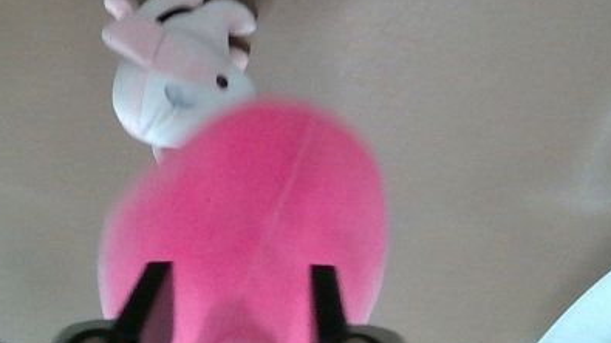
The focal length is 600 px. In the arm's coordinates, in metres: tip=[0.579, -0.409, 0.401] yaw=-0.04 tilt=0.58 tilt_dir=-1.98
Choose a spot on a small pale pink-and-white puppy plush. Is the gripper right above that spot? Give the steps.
Small pale pink-and-white puppy plush: at (181, 76)
Going straight down, the gripper lands at: (287, 172)
Offset right in the image ≈ -0.131 m
Offset up in the image ≈ -0.115 m (as if seen from straight overhead; perspective puts the point's pixel above the landing spot)
Image right, in the arm's axes = (cos(yaw), sin(yaw)) = (cos(-0.04), sin(-0.04)) = (0.999, -0.040)
Image up, in the arm's axes = (-sin(yaw), cos(yaw)) = (0.040, 0.999)
Move = offset right × image right + offset up × image up = -0.131 × (0.999, -0.040) + (-0.115) × (0.040, 0.999) = (-0.135, -0.110) m
Goal = tip + move = (0.579, -0.409) + (-0.135, -0.110) = (0.444, -0.519) m
Distance to move = √((-0.135)² + (-0.110)²) = 0.174 m
Lined up (within 0.02 m)? 0.174 ≥ 0.02, so no
